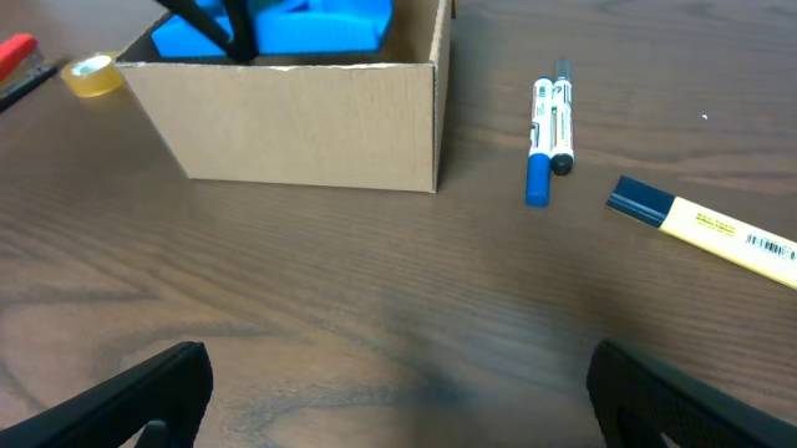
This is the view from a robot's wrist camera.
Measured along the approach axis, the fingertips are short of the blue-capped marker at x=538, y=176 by 18.7 cm.
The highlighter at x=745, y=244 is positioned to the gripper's right.
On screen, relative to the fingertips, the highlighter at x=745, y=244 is higher.
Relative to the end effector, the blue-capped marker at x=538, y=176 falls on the right.
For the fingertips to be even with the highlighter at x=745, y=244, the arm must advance 13.1 cm.
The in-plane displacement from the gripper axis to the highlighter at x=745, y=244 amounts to 19.8 cm right and 3.4 cm down.
